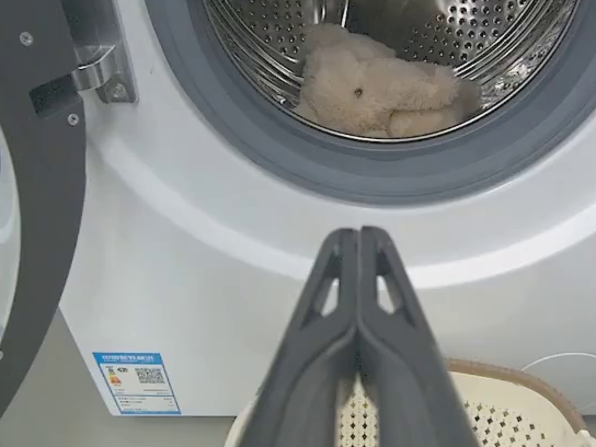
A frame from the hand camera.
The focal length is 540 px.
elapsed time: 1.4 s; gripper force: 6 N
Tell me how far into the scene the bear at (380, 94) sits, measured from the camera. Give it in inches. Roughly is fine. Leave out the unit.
21
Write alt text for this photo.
A gray gripper in front of an open washing machine with a beige plush toy inside.
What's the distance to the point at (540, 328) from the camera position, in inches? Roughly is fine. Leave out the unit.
19
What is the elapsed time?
The elapsed time is 1.4 s.
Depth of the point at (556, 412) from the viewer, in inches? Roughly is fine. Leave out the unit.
18
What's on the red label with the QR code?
The label is blue and white, not red; it has printed text and a QR code.
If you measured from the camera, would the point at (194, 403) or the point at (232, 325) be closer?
point at (232, 325)
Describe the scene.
A white front-loading washing machine stands with its door open, and a fluffy beige plush toy lies in its metal drum. A gray gripper points toward the machine from the bottom of the view. Below it is part of a cream-colored basket with holes, and a blue and white label with a QR code is stuck on the machine's lower front.
